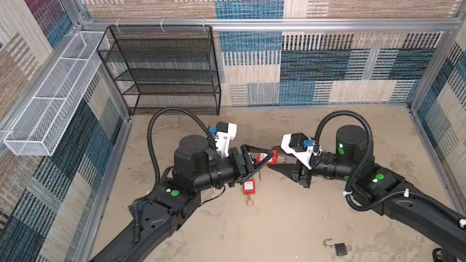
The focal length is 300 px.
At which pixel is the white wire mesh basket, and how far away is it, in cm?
(40, 128), 71.8 cm
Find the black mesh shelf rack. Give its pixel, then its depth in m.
(146, 62), 1.105 m
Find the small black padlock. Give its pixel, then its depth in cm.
(340, 248), 85.8 cm
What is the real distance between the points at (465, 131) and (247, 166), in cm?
77.9
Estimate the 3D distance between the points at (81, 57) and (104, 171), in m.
0.413
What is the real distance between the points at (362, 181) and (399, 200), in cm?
7.5
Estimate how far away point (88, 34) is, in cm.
95.8
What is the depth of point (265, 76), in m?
1.173
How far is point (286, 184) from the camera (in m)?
1.020
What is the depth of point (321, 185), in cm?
101.1
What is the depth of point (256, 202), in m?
0.962
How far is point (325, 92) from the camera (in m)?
1.249
